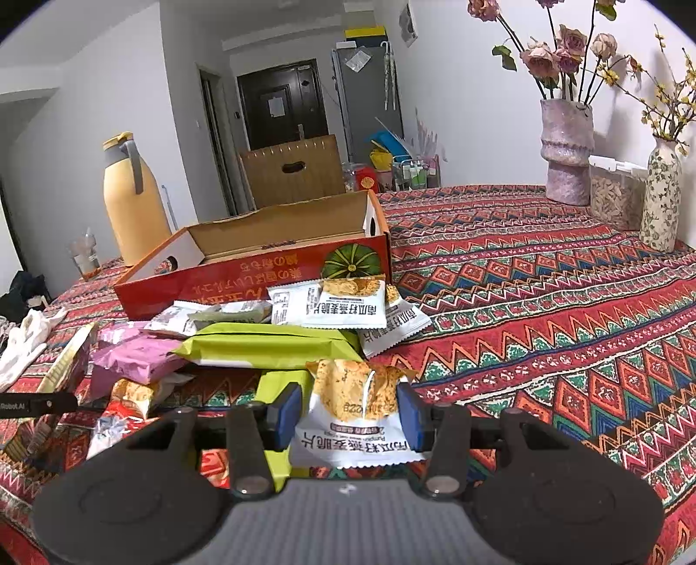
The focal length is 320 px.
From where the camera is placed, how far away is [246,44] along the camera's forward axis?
3.270 m

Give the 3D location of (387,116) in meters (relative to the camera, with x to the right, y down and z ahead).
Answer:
(0.368, -1.878, 2.652)

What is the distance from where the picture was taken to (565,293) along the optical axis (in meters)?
0.285

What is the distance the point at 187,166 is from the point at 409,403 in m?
3.096

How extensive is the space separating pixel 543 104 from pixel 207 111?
3688mm

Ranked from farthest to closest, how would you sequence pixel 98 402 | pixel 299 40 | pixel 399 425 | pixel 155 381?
pixel 299 40, pixel 98 402, pixel 155 381, pixel 399 425

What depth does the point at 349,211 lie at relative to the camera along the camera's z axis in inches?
19.57

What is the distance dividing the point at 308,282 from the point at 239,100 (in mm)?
5001

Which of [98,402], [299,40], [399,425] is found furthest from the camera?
[299,40]

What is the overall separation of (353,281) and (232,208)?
3806 millimetres

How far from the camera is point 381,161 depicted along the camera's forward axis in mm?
2455

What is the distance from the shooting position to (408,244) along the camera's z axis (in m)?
0.449

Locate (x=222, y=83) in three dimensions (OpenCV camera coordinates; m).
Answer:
(-1.665, -3.048, 3.232)

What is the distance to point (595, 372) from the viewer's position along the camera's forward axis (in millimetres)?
193

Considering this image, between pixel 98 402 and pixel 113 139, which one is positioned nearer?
pixel 98 402

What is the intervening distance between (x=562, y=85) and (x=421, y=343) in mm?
644

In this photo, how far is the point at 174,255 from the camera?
17.80 inches

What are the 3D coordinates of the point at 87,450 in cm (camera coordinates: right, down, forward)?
(-22.4, 11.7, 19.0)

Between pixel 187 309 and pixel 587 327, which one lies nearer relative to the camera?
pixel 587 327

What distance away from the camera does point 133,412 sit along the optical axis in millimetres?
201

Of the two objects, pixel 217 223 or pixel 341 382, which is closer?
pixel 341 382

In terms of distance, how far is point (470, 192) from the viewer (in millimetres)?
672

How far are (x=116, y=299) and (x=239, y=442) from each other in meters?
0.557
